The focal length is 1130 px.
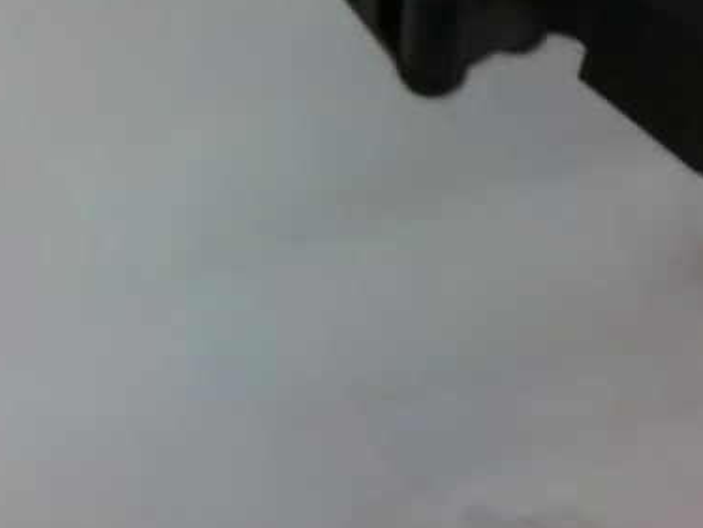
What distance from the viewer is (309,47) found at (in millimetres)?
274

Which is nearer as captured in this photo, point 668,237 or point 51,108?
point 668,237

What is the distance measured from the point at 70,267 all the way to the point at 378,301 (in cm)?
7.2

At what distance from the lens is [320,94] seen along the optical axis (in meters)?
0.27

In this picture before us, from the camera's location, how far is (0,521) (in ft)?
0.78

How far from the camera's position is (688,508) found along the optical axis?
0.22 metres

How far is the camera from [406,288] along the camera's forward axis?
0.25m

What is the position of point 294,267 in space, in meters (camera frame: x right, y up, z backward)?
(-0.013, -0.001, -0.251)

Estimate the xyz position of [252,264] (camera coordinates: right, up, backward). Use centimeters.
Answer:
(-2.2, 0.0, -25.3)

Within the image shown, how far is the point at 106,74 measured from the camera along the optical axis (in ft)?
0.91

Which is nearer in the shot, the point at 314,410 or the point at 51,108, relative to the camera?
the point at 314,410

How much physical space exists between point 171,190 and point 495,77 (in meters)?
0.08

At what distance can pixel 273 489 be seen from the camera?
0.23 m

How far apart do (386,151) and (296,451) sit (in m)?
0.07

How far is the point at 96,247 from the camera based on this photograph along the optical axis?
25.9cm

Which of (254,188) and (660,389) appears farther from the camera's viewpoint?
(254,188)

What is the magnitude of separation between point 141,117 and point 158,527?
0.10 metres

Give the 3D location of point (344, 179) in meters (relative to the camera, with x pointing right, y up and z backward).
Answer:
(-0.001, 0.019, -0.258)

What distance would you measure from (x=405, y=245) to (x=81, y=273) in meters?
0.07

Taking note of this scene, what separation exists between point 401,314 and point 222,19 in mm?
91

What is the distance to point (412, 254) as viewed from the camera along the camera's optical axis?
0.816 feet
